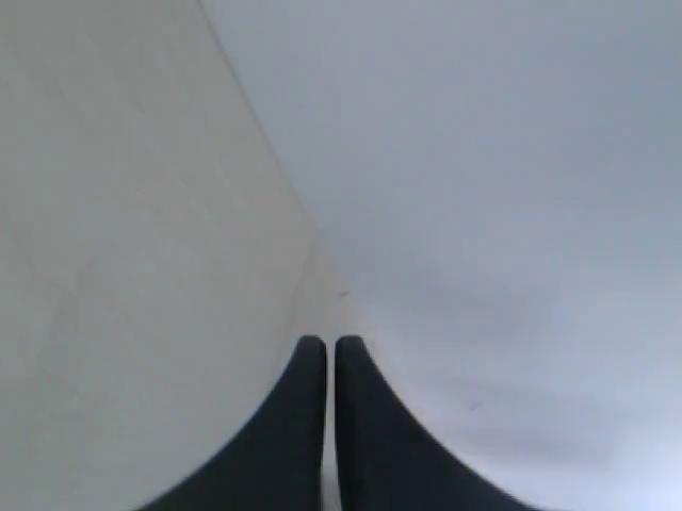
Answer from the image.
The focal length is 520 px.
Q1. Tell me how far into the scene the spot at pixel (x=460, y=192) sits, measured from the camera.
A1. 0.482 metres

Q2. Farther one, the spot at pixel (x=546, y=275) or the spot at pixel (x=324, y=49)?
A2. The spot at pixel (x=546, y=275)

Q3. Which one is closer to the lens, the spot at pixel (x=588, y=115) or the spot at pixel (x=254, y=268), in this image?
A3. The spot at pixel (x=588, y=115)

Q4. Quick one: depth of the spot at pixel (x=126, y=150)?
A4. 0.345 metres

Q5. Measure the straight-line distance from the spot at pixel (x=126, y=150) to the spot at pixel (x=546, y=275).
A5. 0.403 metres

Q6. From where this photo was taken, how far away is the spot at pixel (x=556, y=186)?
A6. 0.451 metres

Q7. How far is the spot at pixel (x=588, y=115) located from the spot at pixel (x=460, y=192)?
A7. 0.125 metres

